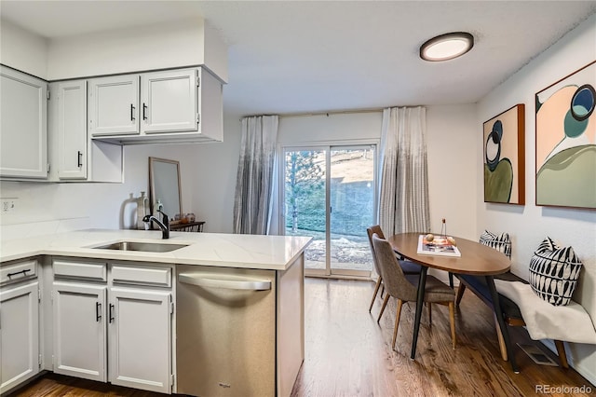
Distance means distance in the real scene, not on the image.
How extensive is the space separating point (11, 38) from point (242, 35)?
5.36 feet

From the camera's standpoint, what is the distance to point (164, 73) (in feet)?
6.59

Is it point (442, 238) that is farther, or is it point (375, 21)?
point (442, 238)

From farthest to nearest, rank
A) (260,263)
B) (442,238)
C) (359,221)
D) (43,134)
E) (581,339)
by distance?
(359,221) → (442,238) → (43,134) → (581,339) → (260,263)

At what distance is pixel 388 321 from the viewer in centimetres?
273

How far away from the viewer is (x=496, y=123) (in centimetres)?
301

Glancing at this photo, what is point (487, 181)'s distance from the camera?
10.6ft

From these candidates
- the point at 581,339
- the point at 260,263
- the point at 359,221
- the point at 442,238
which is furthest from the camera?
the point at 359,221

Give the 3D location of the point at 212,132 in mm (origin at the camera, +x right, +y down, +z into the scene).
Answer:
(-661, -509, 2143)

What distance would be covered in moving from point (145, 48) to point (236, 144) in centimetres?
240

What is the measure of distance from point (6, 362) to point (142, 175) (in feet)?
7.14

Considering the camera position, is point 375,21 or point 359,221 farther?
point 359,221

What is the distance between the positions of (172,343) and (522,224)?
3068 mm

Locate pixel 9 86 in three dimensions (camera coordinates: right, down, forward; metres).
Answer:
(-2.05, -0.80, 1.97)

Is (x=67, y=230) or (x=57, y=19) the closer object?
(x=57, y=19)

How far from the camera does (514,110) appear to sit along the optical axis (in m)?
2.64

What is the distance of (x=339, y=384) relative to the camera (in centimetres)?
185

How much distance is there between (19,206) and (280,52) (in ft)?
7.98

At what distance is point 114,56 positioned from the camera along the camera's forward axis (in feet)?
6.82

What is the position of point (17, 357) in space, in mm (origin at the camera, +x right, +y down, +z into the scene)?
(-1722, 974, 1694)

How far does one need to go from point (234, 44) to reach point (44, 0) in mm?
1190

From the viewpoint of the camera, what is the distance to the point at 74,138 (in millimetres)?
2203

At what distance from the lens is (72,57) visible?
85.1 inches
